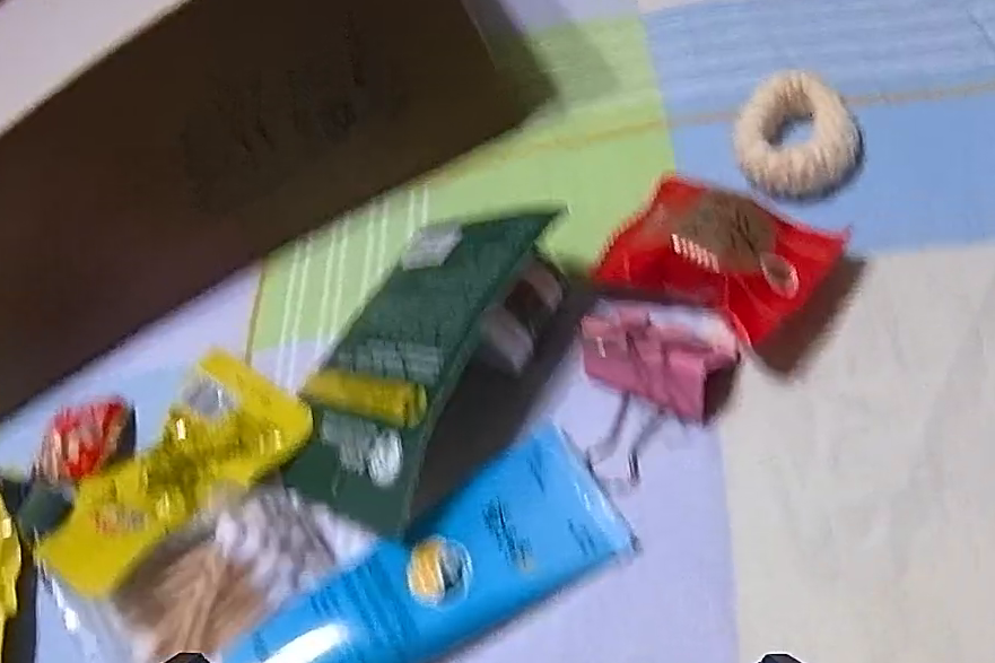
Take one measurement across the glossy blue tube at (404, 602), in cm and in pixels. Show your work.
Physical size ≈ 3.6 cm
Edges: (374, 549), (436, 657)
Size in the image = √((436 - 374)² + (657 - 549)²) = 125 px
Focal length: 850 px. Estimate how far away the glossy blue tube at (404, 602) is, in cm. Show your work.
Distance = focal length · physical size / size in the image = 850 · 3.6 / 125 = 24.5 cm
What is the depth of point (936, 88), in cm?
24.6
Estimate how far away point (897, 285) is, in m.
0.23
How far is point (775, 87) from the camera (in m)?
0.25
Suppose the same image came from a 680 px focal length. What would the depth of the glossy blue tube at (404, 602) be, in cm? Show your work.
Distance = focal length · physical size / size in the image = 680 · 3.6 / 125 = 19.6 cm
